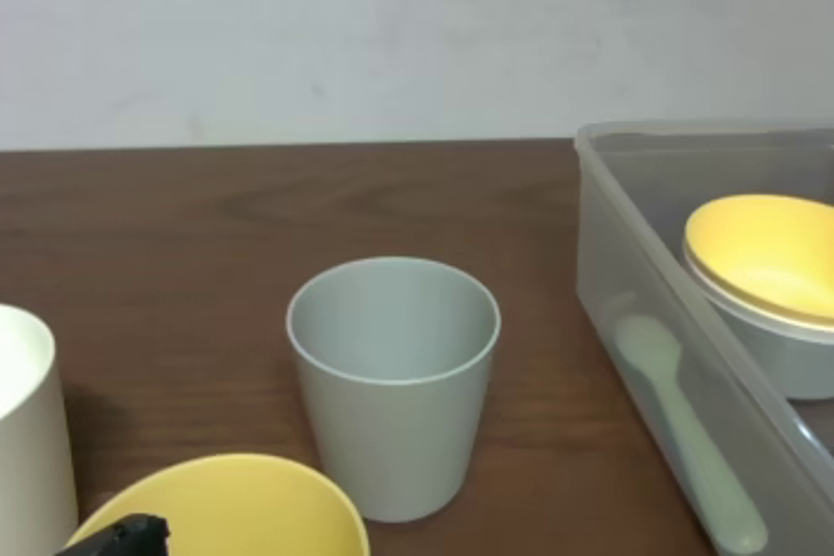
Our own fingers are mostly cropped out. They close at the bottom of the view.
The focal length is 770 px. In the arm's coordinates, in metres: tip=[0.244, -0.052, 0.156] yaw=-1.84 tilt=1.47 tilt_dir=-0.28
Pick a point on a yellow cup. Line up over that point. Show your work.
Yellow cup: at (269, 552)
Where the gripper would land: below the picture
Gap right in the picture ≈ -0.063 m
Gap up in the picture ≈ 0.090 m
Picture right, in the arm's axes = (cos(yaw), sin(yaw)) = (cos(-1.84), sin(-1.84)) = (-0.266, -0.964)
Picture up, in the arm's axes = (-sin(yaw), cos(yaw)) = (0.964, -0.266)
Move = gap right × picture right + gap up × picture up = -0.063 × (-0.266, -0.964) + 0.090 × (0.964, -0.266) = (0.104, 0.037) m
New position = tip + move = (0.244, -0.052) + (0.104, 0.037) = (0.348, -0.015) m
Distance to move = √(0.104² + 0.037²) = 0.110 m
Already lined up (within 0.02 m)? 0.110 ≥ 0.02, so no
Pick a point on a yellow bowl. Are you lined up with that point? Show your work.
Yellow bowl: at (797, 255)
Where the gripper would land: below the picture
Gap right in the picture ≈ 0.162 m
Gap up in the picture ≈ 0.300 m
Picture right, in the arm's axes = (cos(yaw), sin(yaw)) = (cos(-1.84), sin(-1.84)) = (-0.266, -0.964)
Picture up, in the arm's axes = (-sin(yaw), cos(yaw)) = (0.964, -0.266)
Move = gap right × picture right + gap up × picture up = 0.162 × (-0.266, -0.964) + 0.300 × (0.964, -0.266) = (0.246, -0.236) m
New position = tip + move = (0.244, -0.052) + (0.246, -0.236) = (0.490, -0.288) m
Distance to move = √(0.246² + (-0.236)²) = 0.341 m
Lined up (within 0.02 m)? 0.341 ≥ 0.02, so no
